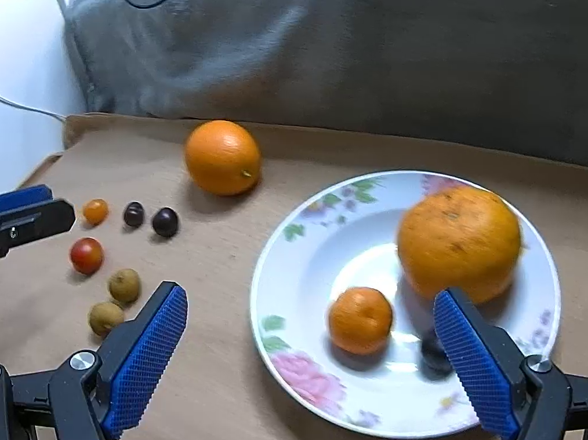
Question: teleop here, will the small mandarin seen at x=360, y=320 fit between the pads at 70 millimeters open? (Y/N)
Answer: Y

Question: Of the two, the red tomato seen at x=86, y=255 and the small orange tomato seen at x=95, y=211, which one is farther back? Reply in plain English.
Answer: Given the red tomato seen at x=86, y=255 and the small orange tomato seen at x=95, y=211, the farther one from the lens is the small orange tomato.

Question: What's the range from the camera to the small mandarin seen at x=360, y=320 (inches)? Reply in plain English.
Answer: In camera coordinates, the small mandarin seen at x=360, y=320 has a depth of 6.9 inches.

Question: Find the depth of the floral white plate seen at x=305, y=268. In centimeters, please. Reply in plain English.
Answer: In camera coordinates, the floral white plate seen at x=305, y=268 has a depth of 22.7 centimeters.

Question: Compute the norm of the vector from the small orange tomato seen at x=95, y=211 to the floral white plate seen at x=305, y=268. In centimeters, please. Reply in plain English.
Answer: The floral white plate seen at x=305, y=268 lies at a distance from the small orange tomato seen at x=95, y=211 of about 23.8 centimeters.

